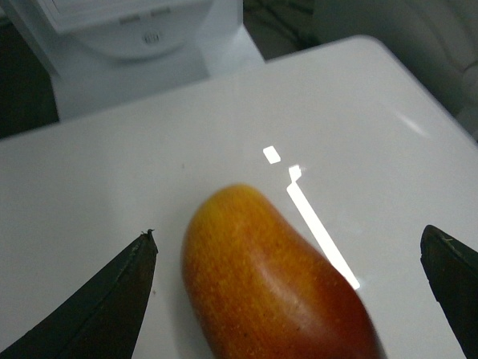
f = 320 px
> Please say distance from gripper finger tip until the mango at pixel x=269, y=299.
About 1.2 inches.
